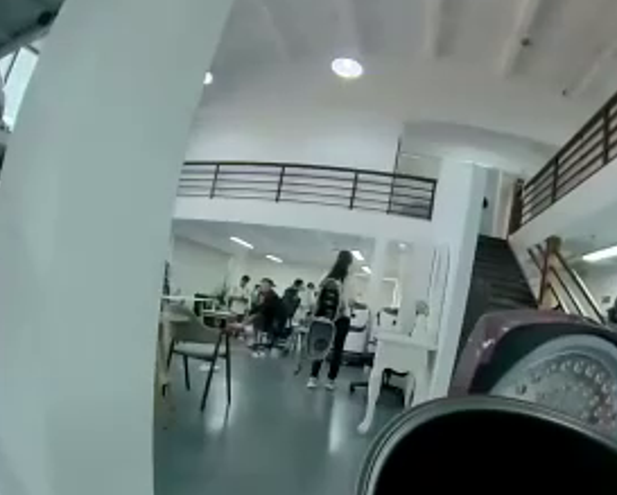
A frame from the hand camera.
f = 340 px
| the open lid at 563,387 observed depth | 23.6 cm |
| depth of the point at 559,132 | 512.8 cm |
| the point at 109,152 depth estimate | 53.8 cm |
| measured depth of the point at 218,455 | 181.5 cm |
| measured depth of the point at 588,389 | 23.6 cm |
| the point at 256,200 depth estimate | 658.2 cm |
| the point at 55,396 depth from viewpoint | 42.5 cm |
